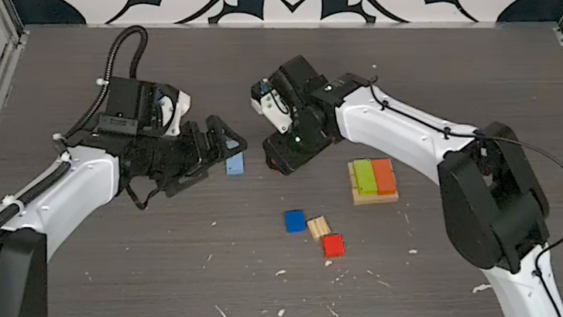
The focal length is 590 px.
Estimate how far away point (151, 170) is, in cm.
77.4
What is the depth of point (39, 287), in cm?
48.7
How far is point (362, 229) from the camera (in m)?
0.95
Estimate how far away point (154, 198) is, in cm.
79.3
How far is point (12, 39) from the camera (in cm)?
127.7
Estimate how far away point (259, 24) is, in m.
1.28
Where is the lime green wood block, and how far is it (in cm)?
(363, 168), 99.2 cm
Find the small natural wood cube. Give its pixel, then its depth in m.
(319, 226), 0.935 m
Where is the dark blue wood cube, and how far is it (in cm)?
(296, 222), 94.3 cm
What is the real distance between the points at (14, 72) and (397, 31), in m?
0.81
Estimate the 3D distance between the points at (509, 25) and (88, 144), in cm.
95.9
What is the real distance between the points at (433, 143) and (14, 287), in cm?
41.9
